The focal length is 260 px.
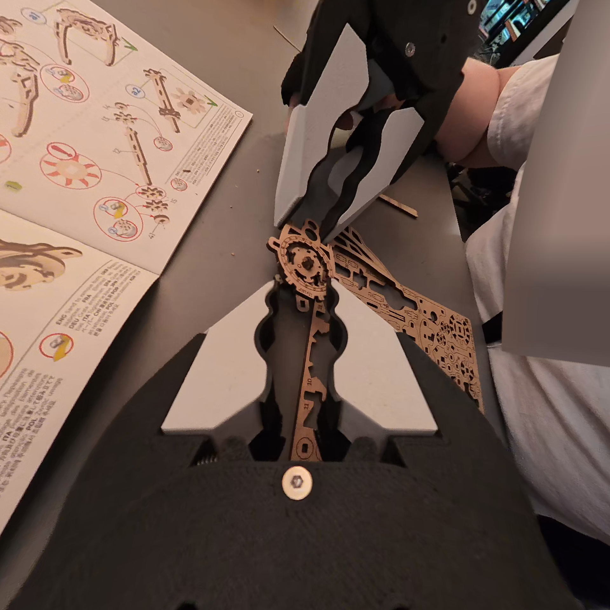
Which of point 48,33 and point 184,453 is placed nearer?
point 184,453

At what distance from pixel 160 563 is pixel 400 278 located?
0.747 feet

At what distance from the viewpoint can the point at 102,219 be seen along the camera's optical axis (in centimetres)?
12.4

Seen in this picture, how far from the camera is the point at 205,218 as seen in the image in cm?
15.4

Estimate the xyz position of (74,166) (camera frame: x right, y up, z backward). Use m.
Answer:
(-0.113, 0.068, -0.125)

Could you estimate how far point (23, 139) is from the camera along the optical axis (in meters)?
0.118

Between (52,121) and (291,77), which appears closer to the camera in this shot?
(52,121)

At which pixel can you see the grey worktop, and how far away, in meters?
(204,257), 0.146 meters

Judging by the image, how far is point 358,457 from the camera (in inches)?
2.26

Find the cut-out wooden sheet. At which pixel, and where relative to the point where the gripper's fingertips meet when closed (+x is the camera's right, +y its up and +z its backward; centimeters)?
[429,333], offset (10.8, -3.9, -6.8)

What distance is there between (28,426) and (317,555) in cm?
10.0

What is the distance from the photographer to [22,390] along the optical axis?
83mm

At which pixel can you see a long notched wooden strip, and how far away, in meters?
(312, 376), 0.155 meters

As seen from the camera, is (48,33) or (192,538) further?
(48,33)

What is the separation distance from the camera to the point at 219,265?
0.488 feet

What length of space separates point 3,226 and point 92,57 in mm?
124

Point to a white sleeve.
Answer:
(518, 116)

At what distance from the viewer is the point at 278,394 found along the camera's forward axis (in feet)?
0.463

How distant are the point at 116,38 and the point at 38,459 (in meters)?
0.234

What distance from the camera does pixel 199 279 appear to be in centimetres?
14.0

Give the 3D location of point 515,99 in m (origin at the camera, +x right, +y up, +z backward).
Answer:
(0.224, 0.219, -0.273)
